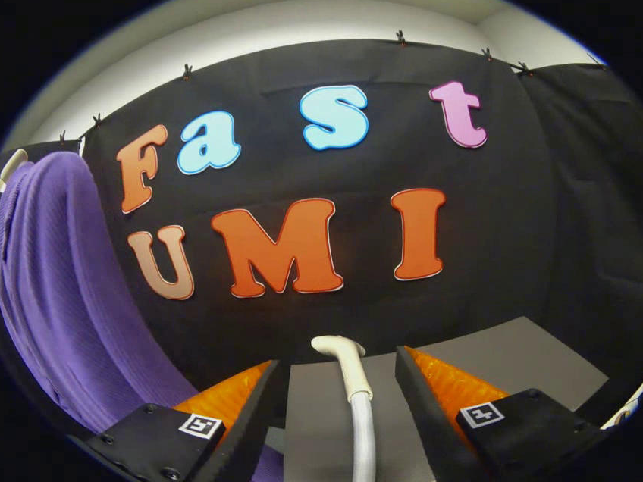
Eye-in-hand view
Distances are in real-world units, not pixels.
The direct distance between the spot at x=467, y=320 and the spot at x=210, y=414 works out to 93.1 cm.
The spot at x=481, y=261 and the spot at x=210, y=414 differ in depth, and the closer of them is the spot at x=210, y=414.
A straight line from the spot at x=481, y=261 to the spot at x=296, y=108 would be 81.6 cm long.
The photo places the spot at x=296, y=108 at a depth of 63.9 cm.
The distance of the spot at x=214, y=358 from the spot at x=208, y=225 is about 60.5 cm.
Comparing the spot at x=256, y=195 with the spot at x=214, y=358, the nearer to the camera is the spot at x=256, y=195.
Along the camera's viewing axis, the spot at x=467, y=320 is 75.3 cm out.
